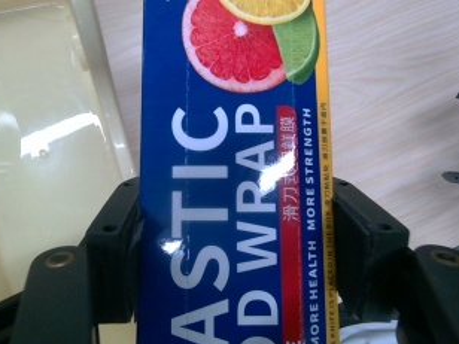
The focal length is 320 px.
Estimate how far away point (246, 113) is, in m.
0.09
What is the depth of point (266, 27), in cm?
9.2
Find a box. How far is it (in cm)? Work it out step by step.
Position in the image: (231, 179)
Edges: (140, 178), (333, 178)
Span in the image = 333 - 140 = 193 px
True span ~ 5.2 cm
Depth = focal length * true span / span in the image = 320 * 5.2 / 193 = 8.6 cm
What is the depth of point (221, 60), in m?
0.09
